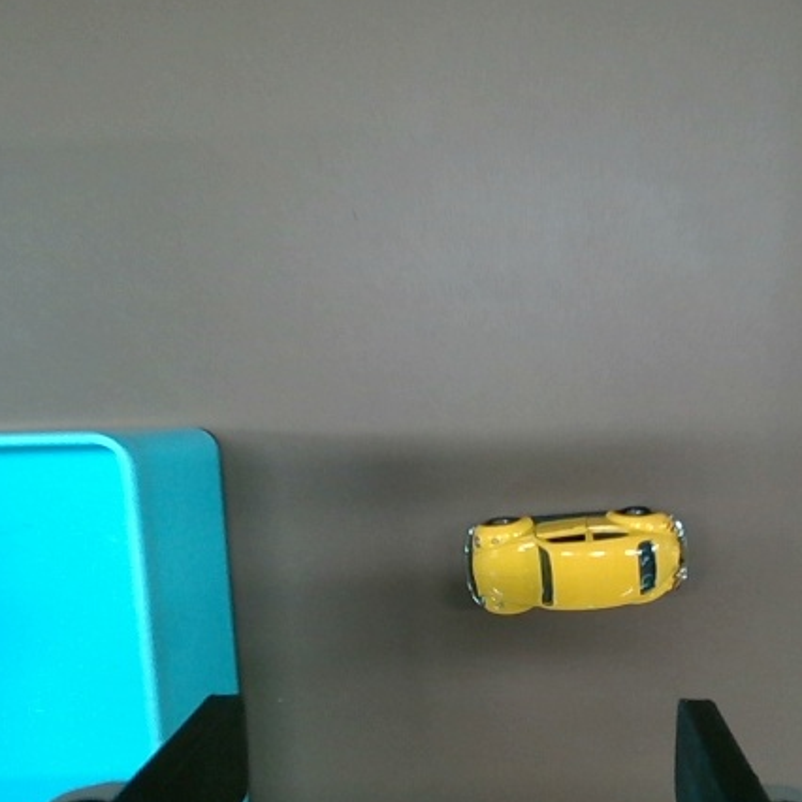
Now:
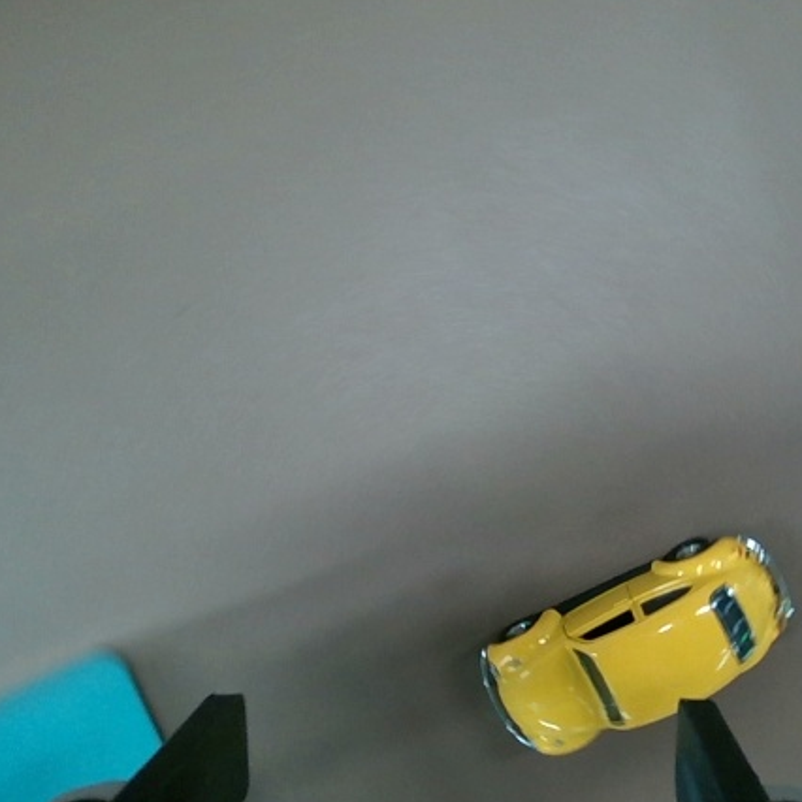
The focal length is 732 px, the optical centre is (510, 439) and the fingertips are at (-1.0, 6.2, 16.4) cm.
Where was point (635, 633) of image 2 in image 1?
[581, 549]
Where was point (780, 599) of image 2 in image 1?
[681, 566]
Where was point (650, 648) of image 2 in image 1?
[586, 562]
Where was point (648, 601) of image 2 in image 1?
[597, 533]
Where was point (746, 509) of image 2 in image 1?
[682, 500]
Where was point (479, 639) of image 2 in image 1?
[472, 518]
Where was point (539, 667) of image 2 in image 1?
[506, 550]
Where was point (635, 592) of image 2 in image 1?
[590, 524]
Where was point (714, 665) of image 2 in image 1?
[623, 590]
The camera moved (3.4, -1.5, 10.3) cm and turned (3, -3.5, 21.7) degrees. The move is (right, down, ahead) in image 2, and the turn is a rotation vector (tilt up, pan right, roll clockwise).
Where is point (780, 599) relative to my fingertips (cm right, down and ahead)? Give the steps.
In image 1: (681, 566)
Lens distortion: small
Corrected for the turn = (681, 566) rotated by (-3, 3.5, -21.7) degrees = (773, 525)
Shift in y = 525 - 599 = -74 px
Pixels from centre = 525 - 439 = 86 px
Depth = (focal length * move down - pixels from centre * move ahead) / shift = (732 * (-1.5) - 86 * 10.3) / (-74) = (-1098 - 885.8) / (-74) = -1983.8 / (-74) = 26.8 cm
Right of the camera = (x - centre x) * depth / focal length = (780 - 510) * 26.8 / 732 = 9.9 cm
Down from the camera = (y - centre y) * depth / focal length = (599 - 439) * 26.8 / 732 = 5.9 cm
From the fingertips = (right, down, depth) - fingertips = (9.9, 5.9, 26.8) - (-1.0, 6.2, 16.4) = (10.9, -0.3, 10.4) cm
If I closed now, would that point be between the fingertips? no
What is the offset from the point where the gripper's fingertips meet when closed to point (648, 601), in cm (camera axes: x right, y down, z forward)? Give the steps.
In image 1: (597, 533)
Lens distortion: small
Corrected for the turn = (597, 533) rotated by (-3, 3.5, -21.7) degrees = (679, 524)
Shift in y = 524 - 601 = -77 px
Pixels from centre = 524 - 439 = 85 px
Depth = (focal length * move down - pixels from centre * move ahead) / shift = (732 * (-1.5) - 85 * 10.3) / (-77) = (-1098 - 875.5) / (-77) = -1973.5 / (-77) = 25.6 cm
Right of the camera = (x - centre x) * depth / focal length = (648 - 510) * 25.6 / 732 = 4.8 cm
Down from the camera = (y - centre y) * depth / focal length = (601 - 439) * 25.6 / 732 = 5.7 cm
From the fingertips = (right, down, depth) - fingertips = (4.8, 5.7, 25.6) - (-1.0, 6.2, 16.4) = (5.8, -0.5, 9.2) cm
If I closed now, would that point be between the fingertips? no
